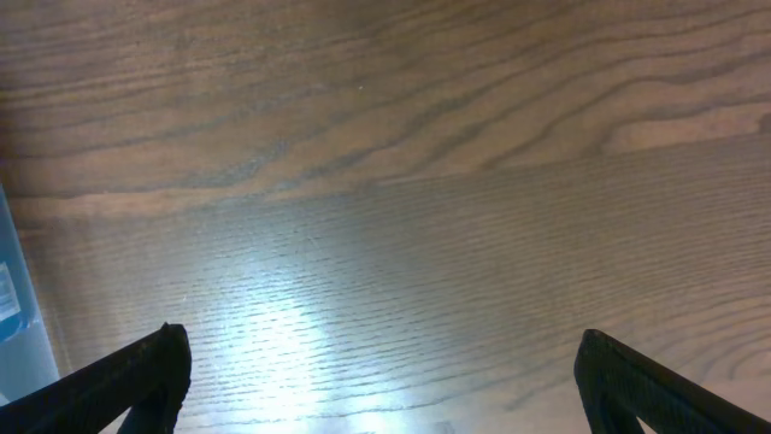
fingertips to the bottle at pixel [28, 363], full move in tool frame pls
23.7 centimetres left, then 12.6 centimetres down, then 12.1 centimetres forward.

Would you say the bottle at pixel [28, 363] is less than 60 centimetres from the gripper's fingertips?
Yes.

